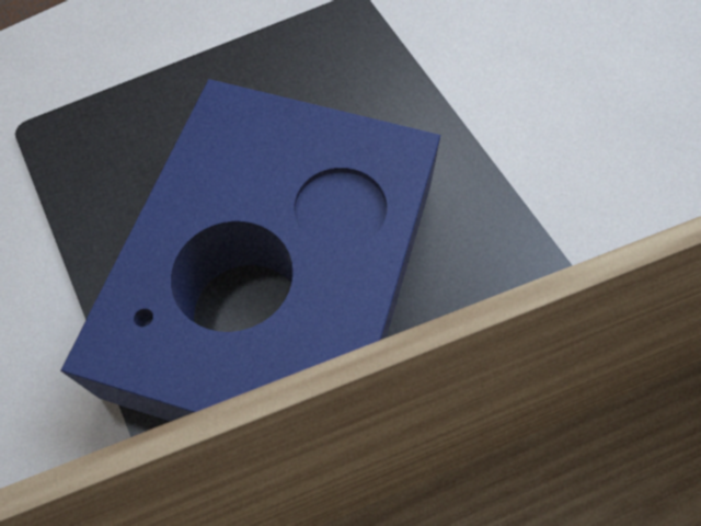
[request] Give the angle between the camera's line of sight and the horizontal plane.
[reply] Approx. 64°.
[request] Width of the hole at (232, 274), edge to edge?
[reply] Approx. 5.0 cm.
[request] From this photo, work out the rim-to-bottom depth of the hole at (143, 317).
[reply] Approx. 0.8 cm.
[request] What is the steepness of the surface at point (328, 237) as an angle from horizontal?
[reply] Approx. 0°.
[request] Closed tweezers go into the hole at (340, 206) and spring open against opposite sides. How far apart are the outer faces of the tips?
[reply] Approx. 4.0 cm.
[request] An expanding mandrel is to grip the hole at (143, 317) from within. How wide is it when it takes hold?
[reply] Approx. 0.8 cm.
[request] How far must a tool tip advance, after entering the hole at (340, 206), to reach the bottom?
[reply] Approx. 0.4 cm.
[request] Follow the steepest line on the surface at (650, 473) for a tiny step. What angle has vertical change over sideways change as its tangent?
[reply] Approx. 0°.
